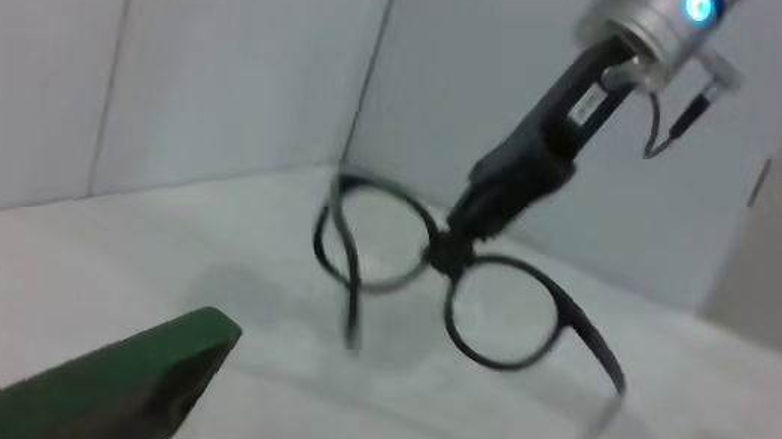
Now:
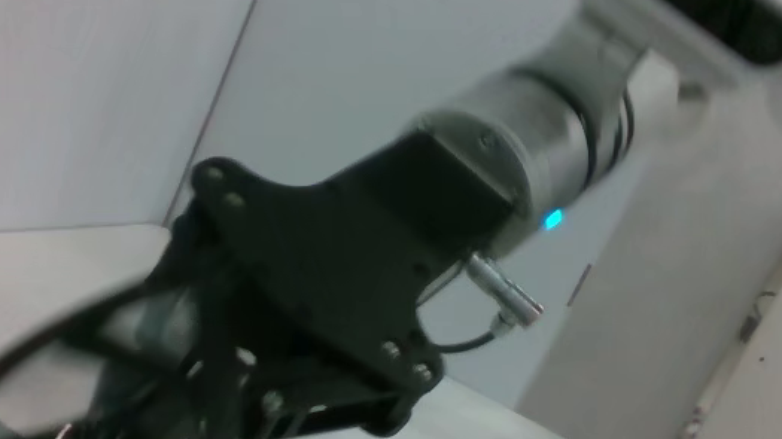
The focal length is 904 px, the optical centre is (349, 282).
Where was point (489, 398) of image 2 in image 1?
[670, 304]
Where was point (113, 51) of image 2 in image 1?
[282, 5]
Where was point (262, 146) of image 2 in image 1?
[426, 79]
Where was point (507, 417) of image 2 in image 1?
[689, 321]
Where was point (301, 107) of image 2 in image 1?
[461, 36]
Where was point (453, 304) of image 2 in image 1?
[626, 214]
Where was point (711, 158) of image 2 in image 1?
out of view
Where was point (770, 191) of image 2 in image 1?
out of view
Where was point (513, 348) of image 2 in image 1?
[692, 253]
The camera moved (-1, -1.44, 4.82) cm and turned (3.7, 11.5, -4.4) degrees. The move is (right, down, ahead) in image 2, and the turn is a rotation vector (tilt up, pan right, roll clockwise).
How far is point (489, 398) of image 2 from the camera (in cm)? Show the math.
Match in image 1: (670, 304)
Lens distortion: small
Without the rotation = (670, 304) rotated by (-3.7, -11.5, 4.4) degrees = (473, 377)
Parallax in y = 377 - 398 = -21 px
Pixels from centre = 377 - 282 = 95 px
Depth = (focal length × move down - pixels from centre × move ahead) / parallax = (904 × (-1.44) - 95 × 4.82) / (-21) = (-1301.76 - 457.9) / (-21) = -1759.66 / (-21) = 83.8 cm
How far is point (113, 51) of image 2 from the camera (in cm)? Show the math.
Match in image 1: (282, 5)
Lens distortion: small
Without the rotation = (282, 5) rotated by (-3.7, -11.5, 4.4) degrees = (117, 48)
Parallax in x = 117 - 113 = 4 px, too small to triangulate
Depth ≈ 68.7 cm
